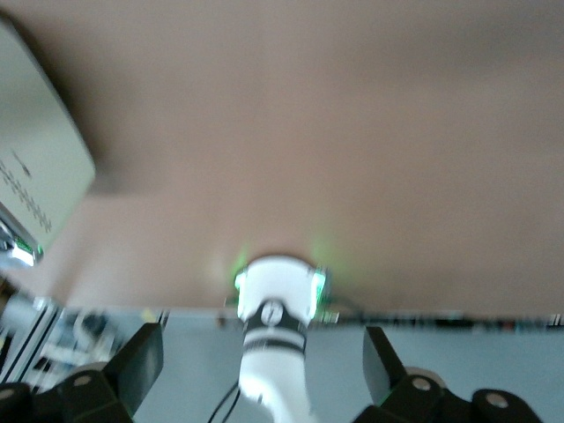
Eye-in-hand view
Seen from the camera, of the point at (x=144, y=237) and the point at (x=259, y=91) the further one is the point at (x=144, y=237).
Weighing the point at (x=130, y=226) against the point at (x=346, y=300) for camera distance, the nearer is the point at (x=130, y=226).
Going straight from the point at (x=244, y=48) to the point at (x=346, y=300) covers 60 centimetres.
